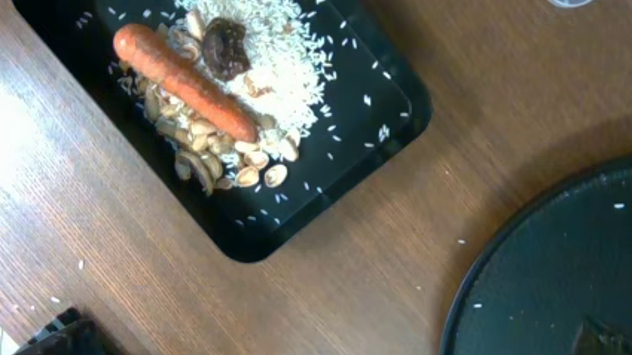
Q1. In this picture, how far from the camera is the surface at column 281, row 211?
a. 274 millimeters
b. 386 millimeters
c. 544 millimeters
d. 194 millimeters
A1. b

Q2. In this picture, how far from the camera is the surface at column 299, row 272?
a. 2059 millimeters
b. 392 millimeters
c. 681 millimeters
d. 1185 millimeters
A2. b

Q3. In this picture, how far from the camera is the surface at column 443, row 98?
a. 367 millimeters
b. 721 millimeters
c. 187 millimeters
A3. a

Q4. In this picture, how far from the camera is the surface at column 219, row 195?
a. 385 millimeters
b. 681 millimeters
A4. a

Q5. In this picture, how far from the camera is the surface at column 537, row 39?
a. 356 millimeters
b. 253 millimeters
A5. a

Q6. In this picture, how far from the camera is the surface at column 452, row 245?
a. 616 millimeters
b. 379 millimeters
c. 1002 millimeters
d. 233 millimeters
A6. b

